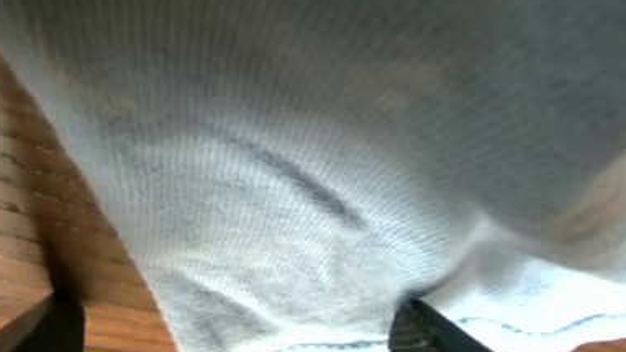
**i need the depth for the point at [174, 179]**
5.7 cm

**Distance of the point at [156, 76] from the lens?**
4.3 cm

**is the point at [276, 298] behind the point at [164, 46] depth-wise
Reply YES or NO.**
YES

**Compare the point at [185, 231] with the point at [479, 310]: which one is closer to the camera?**
The point at [185, 231]

**What's the depth of the point at [389, 285] in this frame?**
9.0 cm

